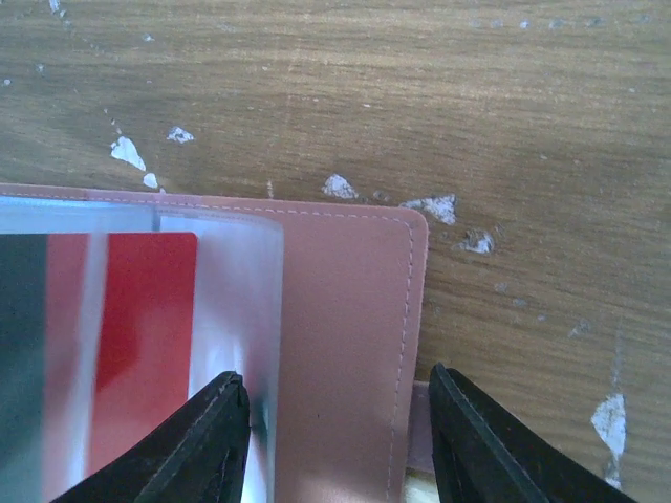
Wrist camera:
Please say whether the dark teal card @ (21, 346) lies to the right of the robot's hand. No
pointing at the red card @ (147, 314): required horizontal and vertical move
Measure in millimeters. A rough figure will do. left: 45 and up: 17
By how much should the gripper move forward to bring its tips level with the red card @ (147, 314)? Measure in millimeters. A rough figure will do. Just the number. 8
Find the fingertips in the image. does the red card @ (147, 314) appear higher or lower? Higher
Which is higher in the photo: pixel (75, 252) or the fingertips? Pixel (75, 252)
